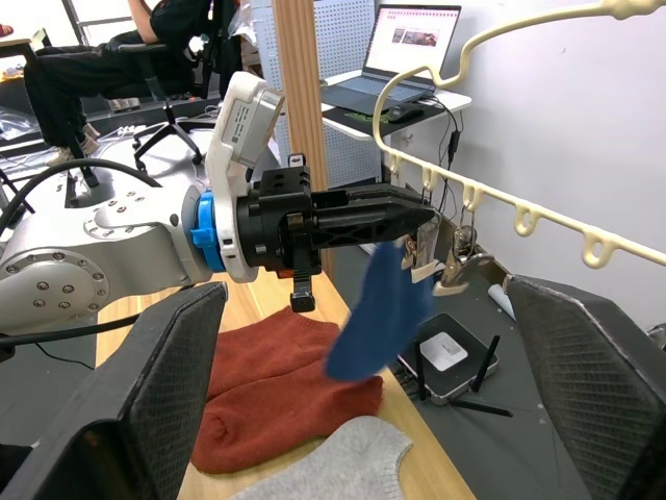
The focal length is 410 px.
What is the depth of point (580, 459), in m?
0.08
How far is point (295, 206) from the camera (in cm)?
22.2
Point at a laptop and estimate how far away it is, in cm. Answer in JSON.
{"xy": [417, 30], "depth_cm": 119.4}
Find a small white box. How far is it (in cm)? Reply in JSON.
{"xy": [442, 354], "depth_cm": 112.3}
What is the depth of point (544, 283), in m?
0.09
